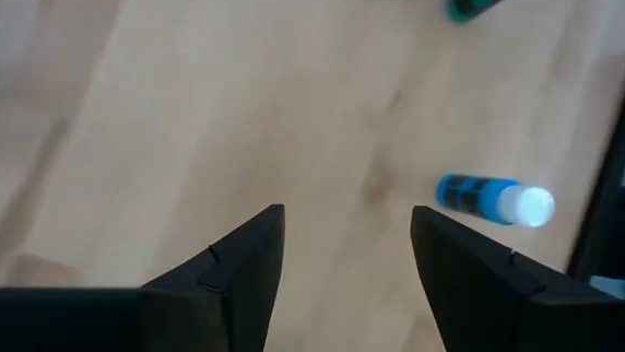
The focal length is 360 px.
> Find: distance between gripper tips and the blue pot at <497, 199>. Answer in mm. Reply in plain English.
roughly 184 millimetres
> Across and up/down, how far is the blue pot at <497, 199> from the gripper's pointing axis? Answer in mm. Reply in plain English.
Go 119 millimetres to the right and 57 millimetres down.
